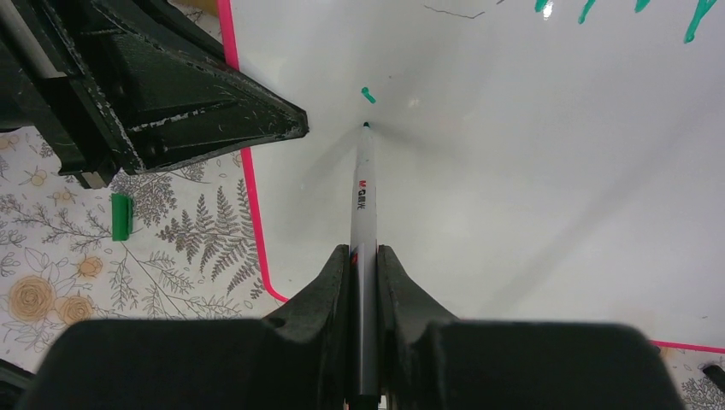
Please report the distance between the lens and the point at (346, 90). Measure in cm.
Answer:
17.7 cm
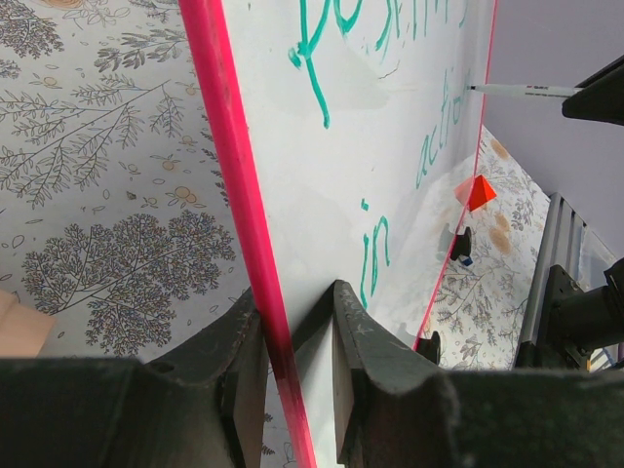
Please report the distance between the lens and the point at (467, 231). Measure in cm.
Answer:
44.2 cm
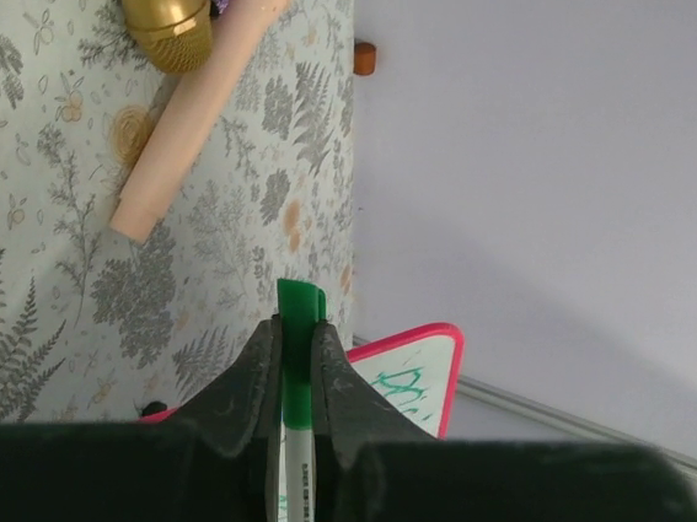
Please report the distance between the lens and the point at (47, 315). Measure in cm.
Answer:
30.5 cm
